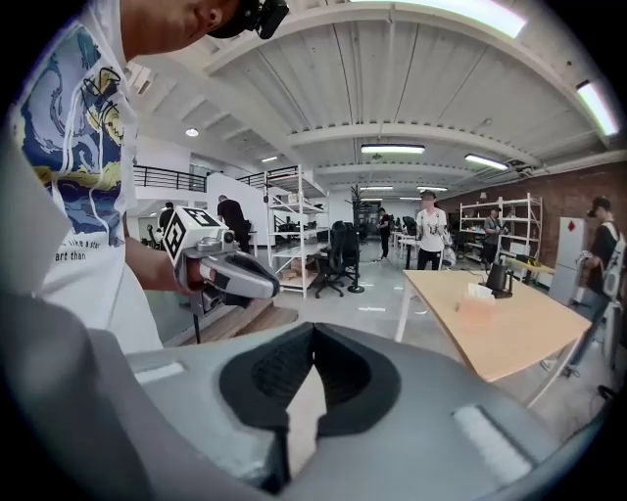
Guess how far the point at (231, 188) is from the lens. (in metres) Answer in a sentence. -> The distance from the camera to the point at (231, 188) is 5.59 metres.
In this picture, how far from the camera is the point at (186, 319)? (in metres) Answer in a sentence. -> The scene depth at the point at (186, 319) is 1.29 metres.
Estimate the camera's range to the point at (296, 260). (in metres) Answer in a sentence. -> In camera coordinates, the point at (296, 260) has a depth of 2.64 metres.
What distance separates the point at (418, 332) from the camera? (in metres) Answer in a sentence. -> From the lens, the point at (418, 332) is about 1.33 metres away.
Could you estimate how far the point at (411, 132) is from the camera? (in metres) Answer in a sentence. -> The point at (411, 132) sits 1.77 metres from the camera.
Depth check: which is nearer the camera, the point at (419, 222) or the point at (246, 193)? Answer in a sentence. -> Out of the point at (419, 222) and the point at (246, 193), closest to the camera is the point at (419, 222).
